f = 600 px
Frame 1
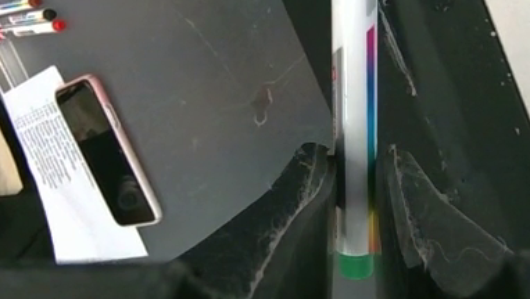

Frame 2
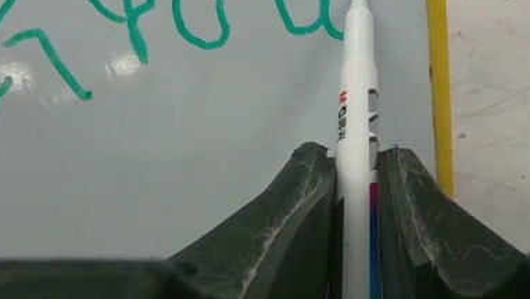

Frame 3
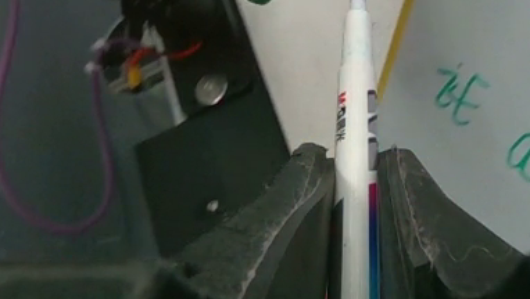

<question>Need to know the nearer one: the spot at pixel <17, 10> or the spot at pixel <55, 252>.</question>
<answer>spot at pixel <55, 252></answer>
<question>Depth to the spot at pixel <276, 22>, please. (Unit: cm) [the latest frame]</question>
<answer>56.4</answer>
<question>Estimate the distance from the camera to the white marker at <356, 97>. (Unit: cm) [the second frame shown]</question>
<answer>14.0</answer>
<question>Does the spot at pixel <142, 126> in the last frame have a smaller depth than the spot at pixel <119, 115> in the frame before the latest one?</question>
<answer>no</answer>
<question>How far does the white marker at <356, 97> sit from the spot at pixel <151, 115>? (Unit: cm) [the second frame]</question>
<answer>7.1</answer>
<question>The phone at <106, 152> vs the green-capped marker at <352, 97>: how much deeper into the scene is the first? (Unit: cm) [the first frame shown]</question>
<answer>49.2</answer>
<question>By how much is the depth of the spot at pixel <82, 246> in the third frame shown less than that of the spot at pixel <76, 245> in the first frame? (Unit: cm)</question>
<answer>18.9</answer>
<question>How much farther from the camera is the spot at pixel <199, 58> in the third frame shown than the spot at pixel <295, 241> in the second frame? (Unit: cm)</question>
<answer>49.1</answer>
